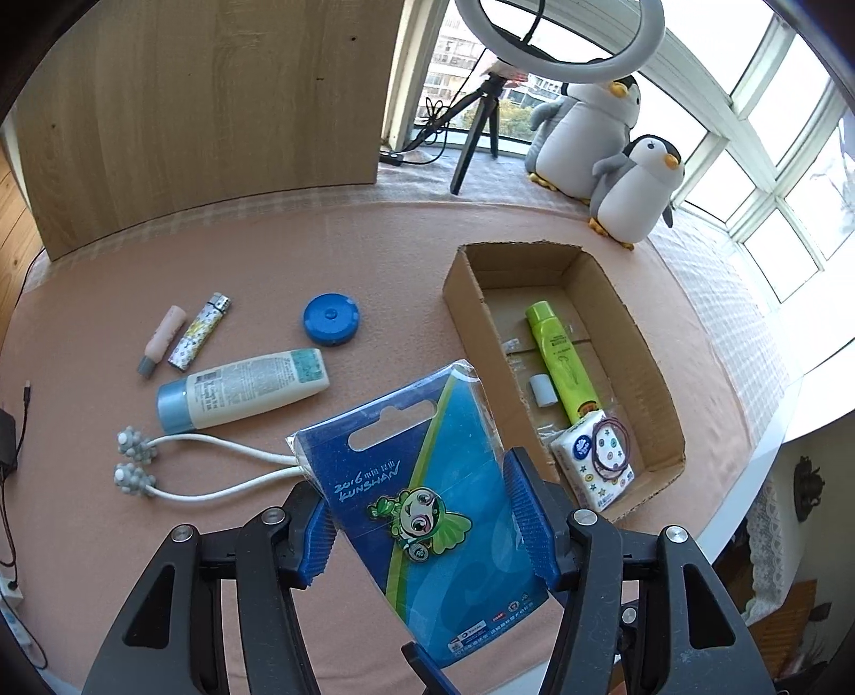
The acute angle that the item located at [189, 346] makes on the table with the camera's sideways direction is 72°.
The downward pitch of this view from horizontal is 58°.
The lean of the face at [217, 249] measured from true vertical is 90°.
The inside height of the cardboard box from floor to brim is 6.0 centimeters.
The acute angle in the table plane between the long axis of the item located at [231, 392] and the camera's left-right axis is 22°.
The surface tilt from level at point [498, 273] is 80°.
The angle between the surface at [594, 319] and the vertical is 10°.
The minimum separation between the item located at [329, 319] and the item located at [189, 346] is 7.8 centimeters.
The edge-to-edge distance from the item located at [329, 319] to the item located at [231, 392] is 1.5 centimeters.
